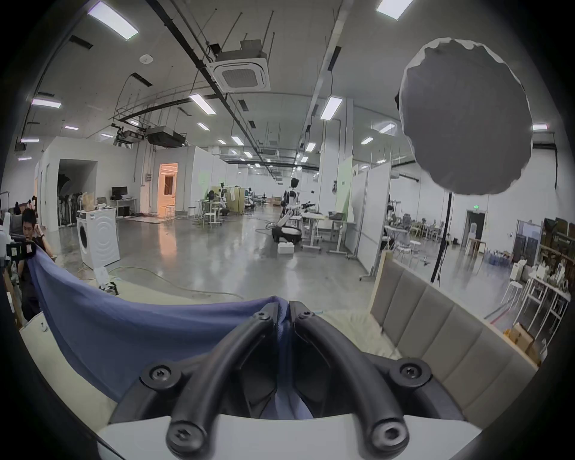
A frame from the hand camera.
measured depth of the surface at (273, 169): 6.85 metres
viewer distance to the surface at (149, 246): 2.78 metres
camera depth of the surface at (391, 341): 0.61 metres
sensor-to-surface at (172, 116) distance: 4.66 metres
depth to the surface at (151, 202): 5.72 metres
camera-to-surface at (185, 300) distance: 0.85 metres
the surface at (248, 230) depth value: 5.01 metres
